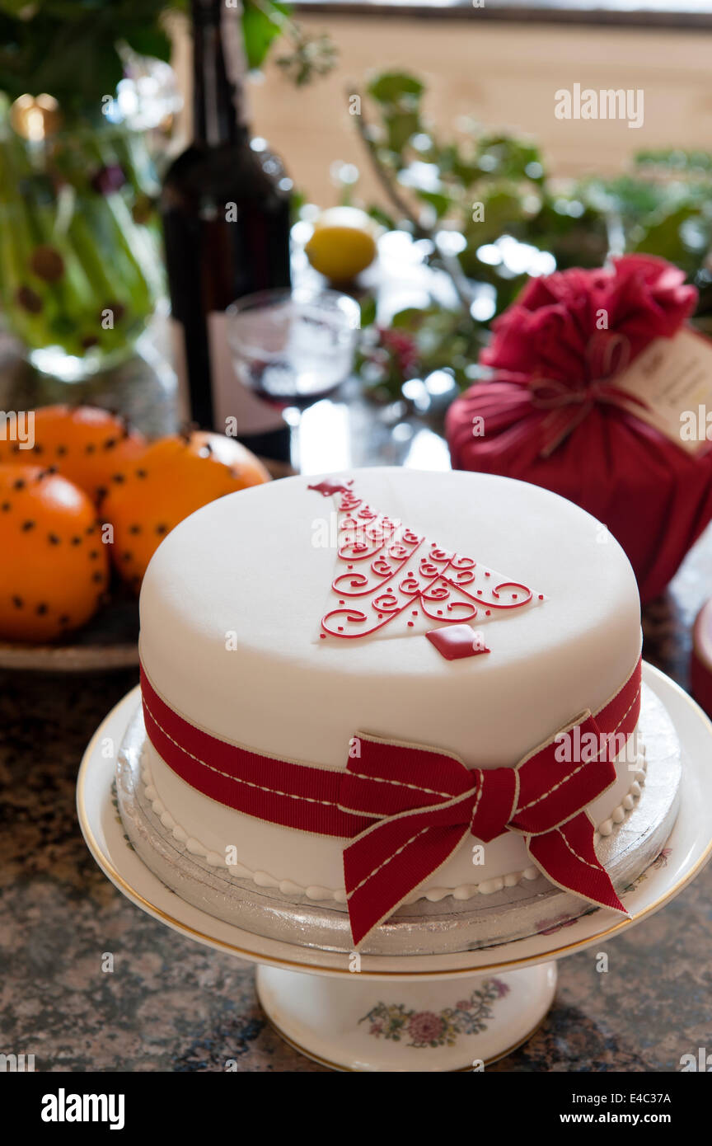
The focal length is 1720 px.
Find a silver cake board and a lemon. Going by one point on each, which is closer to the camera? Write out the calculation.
Silver cake board: pixel (423, 913), depth ≈ 66.8 cm
Lemon: pixel (343, 243), depth ≈ 128.7 cm
Depths: 66.8 < 128.7
Answer: silver cake board
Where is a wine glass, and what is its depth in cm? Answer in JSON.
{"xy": [293, 349], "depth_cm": 105.2}
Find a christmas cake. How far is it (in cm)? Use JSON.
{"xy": [391, 689], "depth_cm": 64.9}
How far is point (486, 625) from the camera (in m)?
0.68
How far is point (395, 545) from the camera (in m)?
0.72
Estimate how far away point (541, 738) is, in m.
0.67
